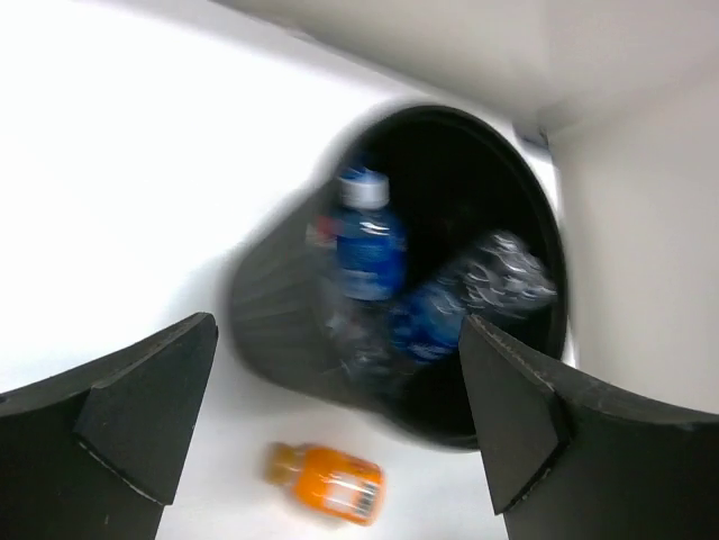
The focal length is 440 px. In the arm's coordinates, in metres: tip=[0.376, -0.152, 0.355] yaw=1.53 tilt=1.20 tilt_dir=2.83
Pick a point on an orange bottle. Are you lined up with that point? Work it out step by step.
Orange bottle: pixel (338, 484)
Where the gripper would land if lowered straight down: (147, 357)
Offset right in the image ≈ 0.181 m
Offset up in the image ≈ -0.122 m
Image right, in the arm's axes = (cos(yaw), sin(yaw)) = (cos(1.53), sin(1.53)) = (0.041, 0.999)
Image up, in the arm's axes = (-sin(yaw), cos(yaw)) = (-0.999, 0.041)
Move = offset right * image right + offset up * image up = 0.181 * (0.041, 0.999) + (-0.122) * (-0.999, 0.041) = (0.129, 0.176) m
Goal = tip + move = (0.376, -0.152) + (0.129, 0.176) = (0.505, 0.024) m
Length of the move = sqrt(0.129^2 + 0.176^2) = 0.218 m
Lined up (within 0.02 m)? 0.218 >= 0.02, so no
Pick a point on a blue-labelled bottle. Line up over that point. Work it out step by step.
Blue-labelled bottle: pixel (371, 233)
Where the gripper would land if lowered straight down: (147, 357)
Offset right in the image ≈ 0.136 m
Offset up in the image ≈ 0.103 m
Image right, in the arm's axes = (cos(yaw), sin(yaw)) = (cos(1.53), sin(1.53)) = (0.041, 0.999)
Image up, in the arm's axes = (-sin(yaw), cos(yaw)) = (-0.999, 0.041)
Move = offset right * image right + offset up * image up = 0.136 * (0.041, 0.999) + 0.103 * (-0.999, 0.041) = (-0.097, 0.140) m
Goal = tip + move = (0.376, -0.152) + (-0.097, 0.140) = (0.279, -0.012) m
Length of the move = sqrt((-0.097)^2 + 0.140^2) = 0.170 m
Lined up to begin with (within 0.02 m)? 0.170 >= 0.02, so no
